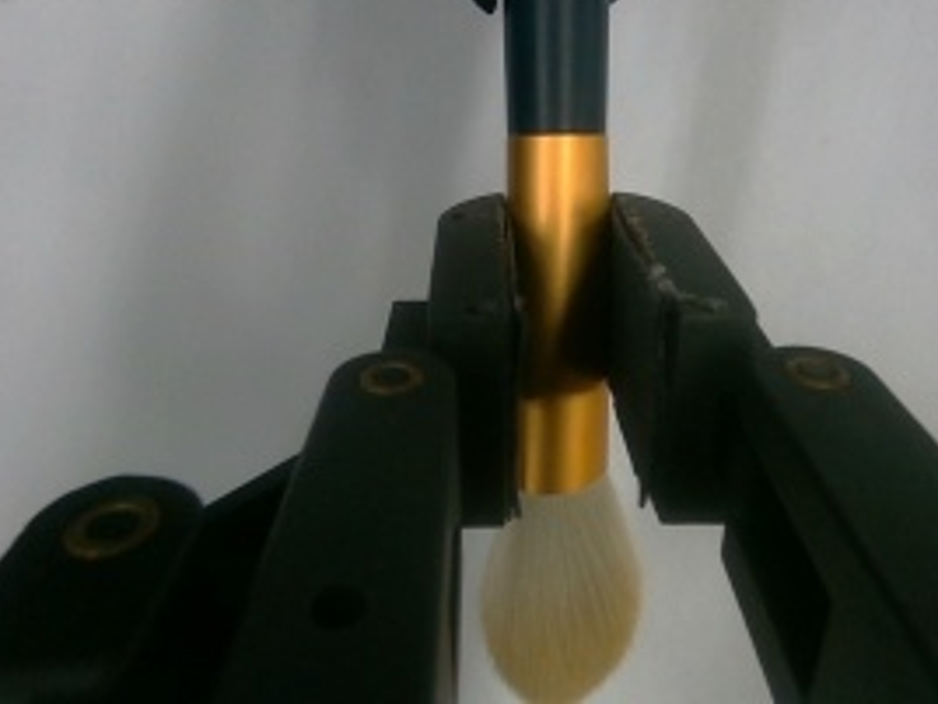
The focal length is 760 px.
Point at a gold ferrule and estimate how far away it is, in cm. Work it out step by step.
Position in the image: (558, 162)
Edge pixels: (558, 134), (558, 492)
Apparent size = 492 - 134 = 358 px
Physical size ≈ 4.4 cm
Depth = focal length · physical size / apparent size = 760 · 4.4 / 358 = 9.3 cm
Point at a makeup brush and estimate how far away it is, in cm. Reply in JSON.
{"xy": [561, 565], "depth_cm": 9.6}
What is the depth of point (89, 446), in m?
0.162
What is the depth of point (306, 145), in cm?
16.1
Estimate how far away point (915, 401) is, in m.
0.166
